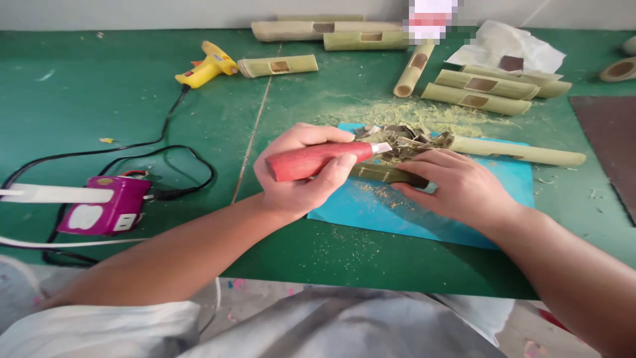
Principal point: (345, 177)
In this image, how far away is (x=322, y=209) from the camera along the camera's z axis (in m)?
0.224

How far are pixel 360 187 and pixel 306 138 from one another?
13.7cm

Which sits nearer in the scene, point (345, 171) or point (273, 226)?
point (345, 171)

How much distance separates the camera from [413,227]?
21.5cm

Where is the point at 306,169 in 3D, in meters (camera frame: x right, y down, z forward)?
(-0.028, -0.008, 0.116)

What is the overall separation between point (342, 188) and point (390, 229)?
96 mm

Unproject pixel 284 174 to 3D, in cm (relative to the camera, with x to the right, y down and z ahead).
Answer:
(-4.2, -0.4, 11.0)

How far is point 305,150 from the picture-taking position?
11.7 centimetres

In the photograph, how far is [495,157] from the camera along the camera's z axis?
0.244 meters

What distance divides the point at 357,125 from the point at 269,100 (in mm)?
174

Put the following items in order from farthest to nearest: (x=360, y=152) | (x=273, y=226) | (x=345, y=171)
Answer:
1. (x=273, y=226)
2. (x=360, y=152)
3. (x=345, y=171)

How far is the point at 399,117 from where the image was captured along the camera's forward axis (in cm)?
27.1

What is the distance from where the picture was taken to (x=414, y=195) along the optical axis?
7.66 inches

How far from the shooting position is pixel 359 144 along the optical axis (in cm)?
14.4

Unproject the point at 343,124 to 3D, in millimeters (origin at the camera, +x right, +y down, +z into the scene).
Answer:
(-5, -117, 269)

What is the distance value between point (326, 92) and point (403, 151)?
0.668ft

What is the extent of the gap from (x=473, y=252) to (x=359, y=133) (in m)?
0.270

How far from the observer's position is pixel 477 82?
257mm

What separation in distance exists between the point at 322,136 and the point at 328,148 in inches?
0.51

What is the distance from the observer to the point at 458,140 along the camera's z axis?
224mm

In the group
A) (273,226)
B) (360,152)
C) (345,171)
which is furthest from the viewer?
(273,226)

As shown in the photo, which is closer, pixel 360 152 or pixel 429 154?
pixel 360 152

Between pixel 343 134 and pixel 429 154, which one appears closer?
pixel 343 134
